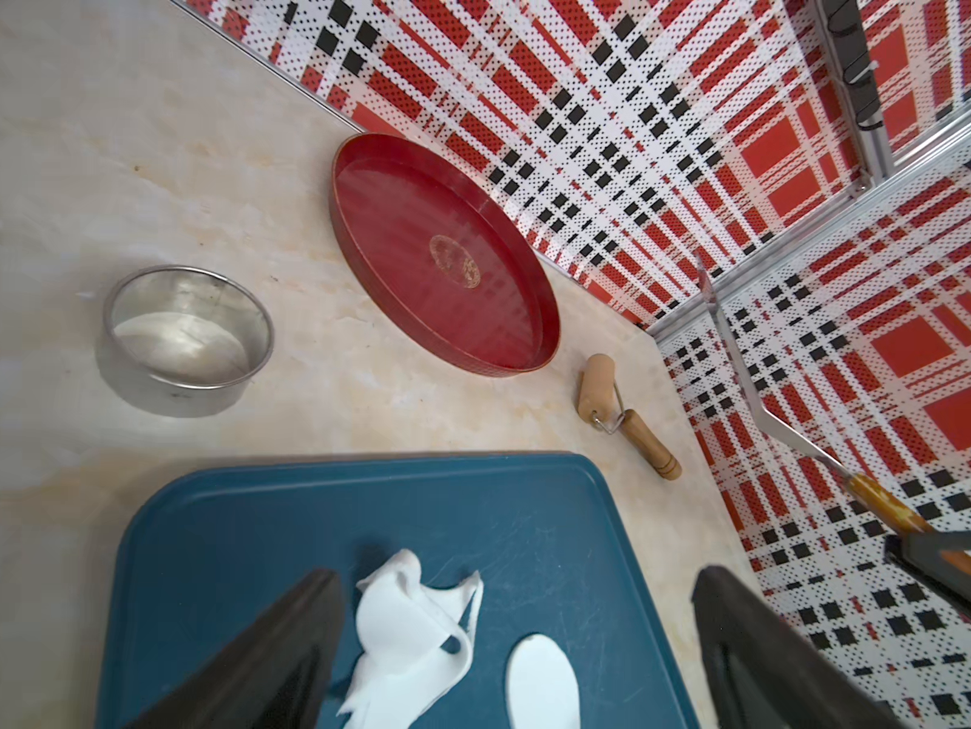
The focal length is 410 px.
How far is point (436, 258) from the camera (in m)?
0.445
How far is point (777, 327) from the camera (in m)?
0.761
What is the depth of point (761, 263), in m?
0.791
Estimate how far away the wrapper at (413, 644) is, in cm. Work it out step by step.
Physical size ≈ 6.6 cm
Opposite edges: (359, 636), (473, 653)
Size in pixels = √((473 − 359)² + (653 − 636)²) = 115 px
Distance = focal length × physical size ÷ size in pixels = 410 × 6.6 ÷ 115 = 23.5 cm
